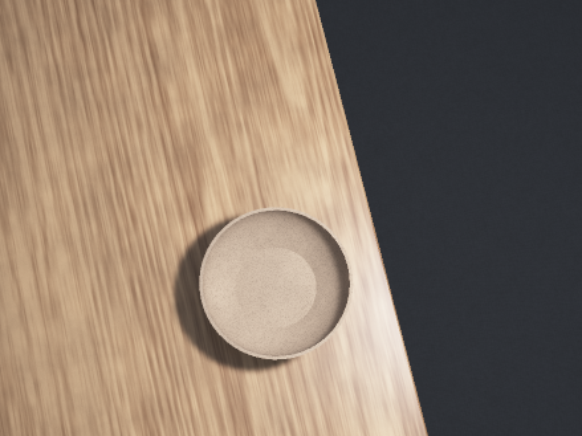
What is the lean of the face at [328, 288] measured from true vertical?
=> about 52°
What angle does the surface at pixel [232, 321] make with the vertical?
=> about 48°
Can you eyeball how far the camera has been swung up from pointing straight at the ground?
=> about 12°
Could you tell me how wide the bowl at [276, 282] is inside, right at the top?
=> about 15.4 centimeters
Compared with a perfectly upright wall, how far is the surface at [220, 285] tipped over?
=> about 49°
